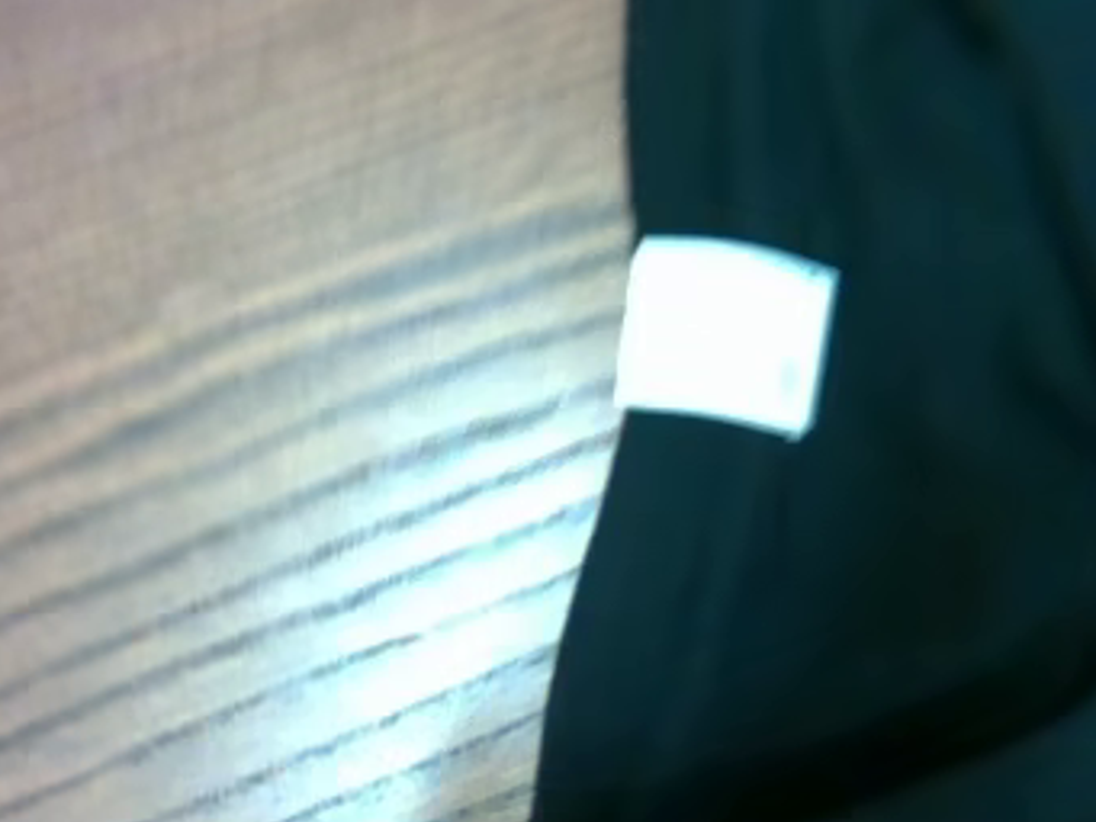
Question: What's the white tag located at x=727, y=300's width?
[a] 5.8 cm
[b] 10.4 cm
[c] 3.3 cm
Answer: [c]

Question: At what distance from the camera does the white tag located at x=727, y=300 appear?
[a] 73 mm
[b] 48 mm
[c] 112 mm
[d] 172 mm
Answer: [d]

